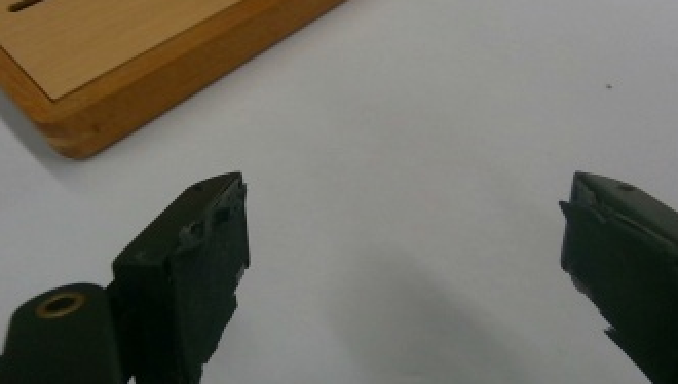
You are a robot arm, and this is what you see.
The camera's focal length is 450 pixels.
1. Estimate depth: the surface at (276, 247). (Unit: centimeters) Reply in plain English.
From the lens, the surface at (276, 247) is about 14.5 cm away.
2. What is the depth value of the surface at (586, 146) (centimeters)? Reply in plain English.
The estimated depth of the surface at (586, 146) from the camera is 16.7 cm.
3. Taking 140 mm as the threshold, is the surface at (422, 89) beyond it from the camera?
Yes
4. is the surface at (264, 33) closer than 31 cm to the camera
Yes
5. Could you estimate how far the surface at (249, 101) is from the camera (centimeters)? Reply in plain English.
In this image, the depth of the surface at (249, 101) is roughly 17.6 cm.
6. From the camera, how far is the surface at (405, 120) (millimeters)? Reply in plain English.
The estimated depth of the surface at (405, 120) from the camera is 172 mm.
